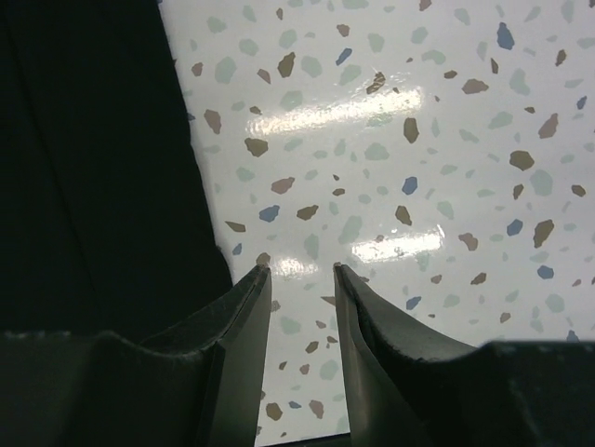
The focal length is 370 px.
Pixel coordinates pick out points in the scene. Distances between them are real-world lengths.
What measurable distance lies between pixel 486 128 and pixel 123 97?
0.298m

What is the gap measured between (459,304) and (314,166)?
17.8 cm

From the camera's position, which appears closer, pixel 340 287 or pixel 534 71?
pixel 340 287

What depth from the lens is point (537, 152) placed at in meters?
0.305

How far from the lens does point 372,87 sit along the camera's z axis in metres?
0.296

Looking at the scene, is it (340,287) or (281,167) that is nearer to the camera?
(340,287)

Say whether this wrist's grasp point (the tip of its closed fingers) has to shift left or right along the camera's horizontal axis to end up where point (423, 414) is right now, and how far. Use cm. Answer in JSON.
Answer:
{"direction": "right", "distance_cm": 1.9}

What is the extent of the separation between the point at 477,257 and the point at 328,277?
0.433 ft

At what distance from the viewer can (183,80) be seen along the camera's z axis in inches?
11.57

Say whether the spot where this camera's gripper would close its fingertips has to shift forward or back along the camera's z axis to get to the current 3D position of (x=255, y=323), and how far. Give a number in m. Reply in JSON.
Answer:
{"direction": "back", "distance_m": 0.035}

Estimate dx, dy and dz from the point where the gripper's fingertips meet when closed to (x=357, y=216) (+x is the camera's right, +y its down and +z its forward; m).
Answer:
(0.046, -0.029, 0.164)

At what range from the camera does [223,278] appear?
12.45 inches

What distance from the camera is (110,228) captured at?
1.009 ft

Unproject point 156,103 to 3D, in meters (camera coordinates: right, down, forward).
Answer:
(-0.119, -0.100, 0.291)

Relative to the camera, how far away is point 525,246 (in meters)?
0.319

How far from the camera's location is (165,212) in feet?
1.005

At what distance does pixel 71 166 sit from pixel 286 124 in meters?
0.181

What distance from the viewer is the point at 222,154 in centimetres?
30.4

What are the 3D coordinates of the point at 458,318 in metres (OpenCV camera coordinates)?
(0.139, 0.081, 0.329)

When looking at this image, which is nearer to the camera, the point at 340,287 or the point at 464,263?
the point at 340,287

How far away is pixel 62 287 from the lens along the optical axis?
31.6 centimetres

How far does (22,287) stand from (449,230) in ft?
1.236

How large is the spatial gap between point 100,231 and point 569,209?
0.403m

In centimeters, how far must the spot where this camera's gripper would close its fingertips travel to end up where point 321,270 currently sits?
17.3

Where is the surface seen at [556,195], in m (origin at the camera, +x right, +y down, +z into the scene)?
(0.216, -0.029, 0.311)
